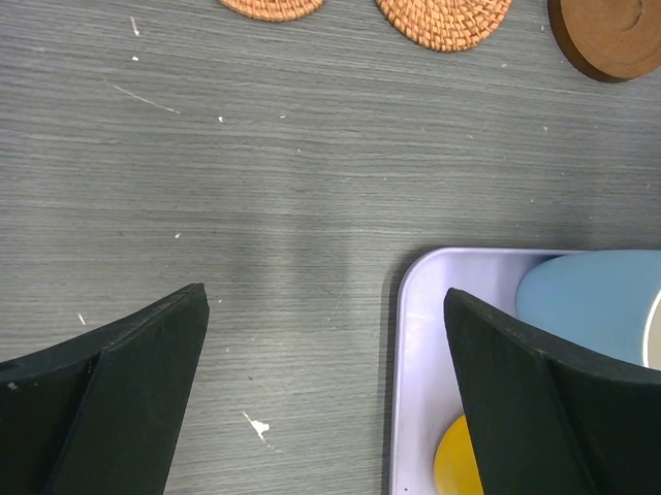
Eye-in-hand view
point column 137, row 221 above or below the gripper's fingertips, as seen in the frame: Above.
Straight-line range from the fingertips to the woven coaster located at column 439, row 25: 20.9 cm.
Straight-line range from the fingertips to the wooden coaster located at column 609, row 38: 29.7 cm.
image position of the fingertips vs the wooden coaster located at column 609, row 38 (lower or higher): Lower.
